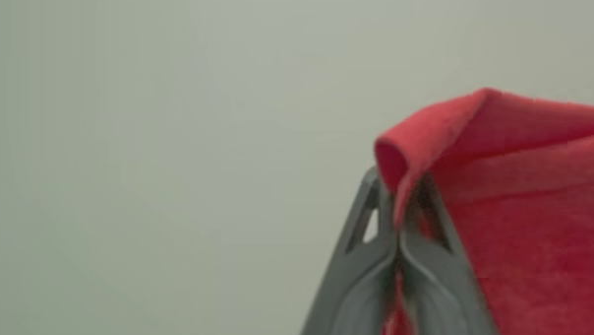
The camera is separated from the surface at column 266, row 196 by 47.9 cm.
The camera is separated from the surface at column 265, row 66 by 48.8 cm.
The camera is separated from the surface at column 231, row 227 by 48.4 cm.
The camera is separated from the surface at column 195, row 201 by 49.4 cm.
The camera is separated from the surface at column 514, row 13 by 43.5 cm.
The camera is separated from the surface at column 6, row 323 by 52.8 cm.
